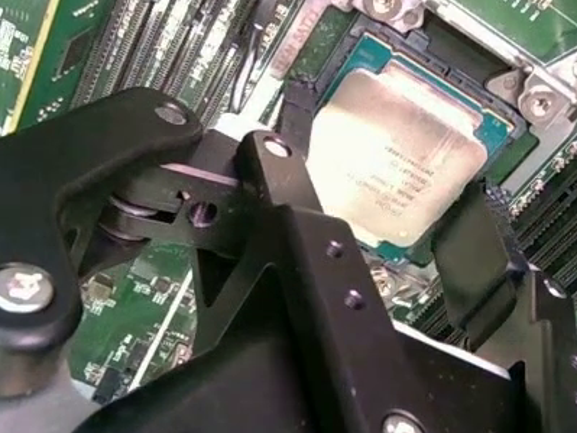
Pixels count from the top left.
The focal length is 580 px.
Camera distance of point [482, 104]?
13.9 cm, roughly.
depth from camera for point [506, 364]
Around 9.9 cm.
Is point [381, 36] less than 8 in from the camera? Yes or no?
Yes.
